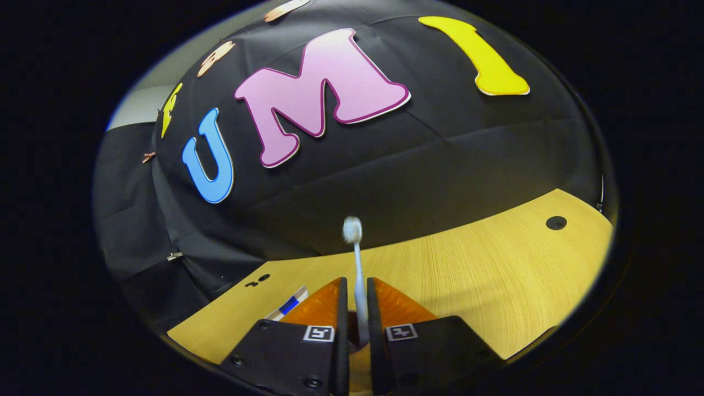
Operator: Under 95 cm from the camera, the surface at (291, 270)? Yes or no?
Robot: yes
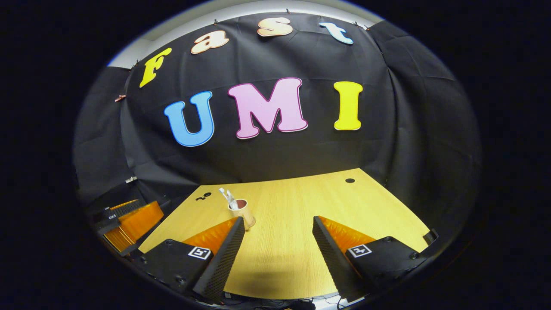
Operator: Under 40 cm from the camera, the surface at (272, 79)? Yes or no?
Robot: no
